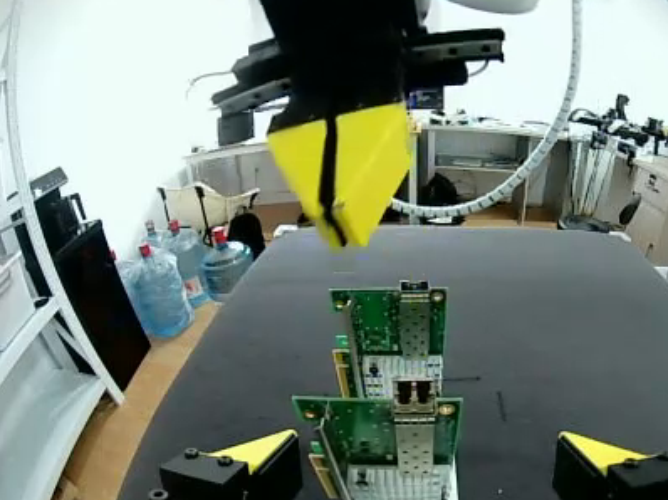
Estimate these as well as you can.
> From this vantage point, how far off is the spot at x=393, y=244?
That's 0.581 m.
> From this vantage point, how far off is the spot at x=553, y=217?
That's 2.502 m.
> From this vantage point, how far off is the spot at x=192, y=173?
That's 2.687 m.
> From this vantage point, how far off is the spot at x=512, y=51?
That's 2.250 m.
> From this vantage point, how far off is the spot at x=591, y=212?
That's 1.942 m.
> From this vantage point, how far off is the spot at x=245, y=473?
That's 0.070 m.
